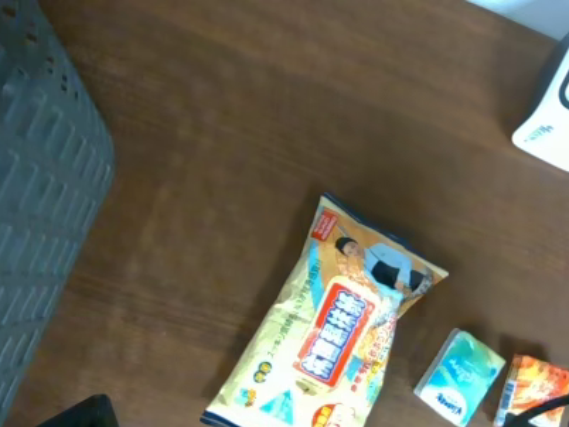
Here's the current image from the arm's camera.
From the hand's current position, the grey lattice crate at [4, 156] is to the left.
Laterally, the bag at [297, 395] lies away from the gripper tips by four centimetres to the left.
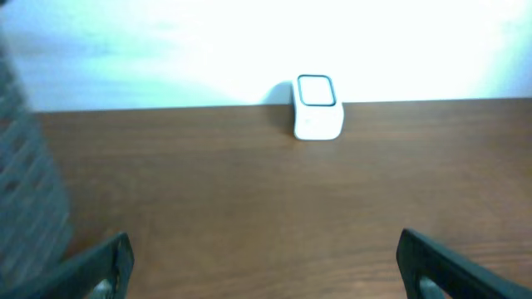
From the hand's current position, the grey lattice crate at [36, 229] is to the left.
